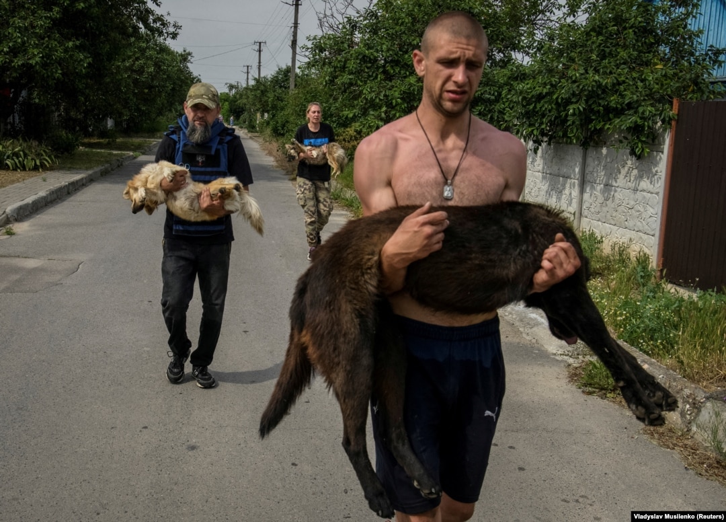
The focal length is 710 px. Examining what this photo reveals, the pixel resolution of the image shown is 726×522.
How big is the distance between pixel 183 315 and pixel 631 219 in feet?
19.8

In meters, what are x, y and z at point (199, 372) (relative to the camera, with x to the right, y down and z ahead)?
(-1.23, 0.84, 5.36)

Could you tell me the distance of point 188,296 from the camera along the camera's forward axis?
17.0 ft

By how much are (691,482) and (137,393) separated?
3.69 meters

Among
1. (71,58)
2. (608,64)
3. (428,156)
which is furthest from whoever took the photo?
(71,58)

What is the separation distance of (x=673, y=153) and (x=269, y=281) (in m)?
4.90

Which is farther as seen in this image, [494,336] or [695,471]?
[695,471]

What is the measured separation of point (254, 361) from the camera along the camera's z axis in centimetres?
593

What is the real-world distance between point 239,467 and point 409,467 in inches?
78.4

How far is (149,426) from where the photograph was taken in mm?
4617

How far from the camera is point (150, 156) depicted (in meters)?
30.3

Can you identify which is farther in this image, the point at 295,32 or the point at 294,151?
the point at 295,32

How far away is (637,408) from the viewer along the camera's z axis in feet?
7.82

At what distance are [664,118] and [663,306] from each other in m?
2.85

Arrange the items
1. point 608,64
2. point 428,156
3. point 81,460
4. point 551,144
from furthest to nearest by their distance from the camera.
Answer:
1. point 551,144
2. point 608,64
3. point 81,460
4. point 428,156

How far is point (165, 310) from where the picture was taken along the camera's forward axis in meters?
5.16

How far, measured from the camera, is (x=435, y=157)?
2.58m

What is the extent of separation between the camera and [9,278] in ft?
27.0

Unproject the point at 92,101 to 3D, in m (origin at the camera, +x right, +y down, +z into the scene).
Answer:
(-9.23, -5.43, 24.20)

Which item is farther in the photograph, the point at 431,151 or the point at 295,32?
the point at 295,32

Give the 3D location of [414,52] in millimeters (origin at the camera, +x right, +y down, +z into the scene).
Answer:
(190, -771, 2621)

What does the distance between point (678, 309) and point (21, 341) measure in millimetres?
5609

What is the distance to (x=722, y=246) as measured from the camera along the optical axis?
23.6 ft
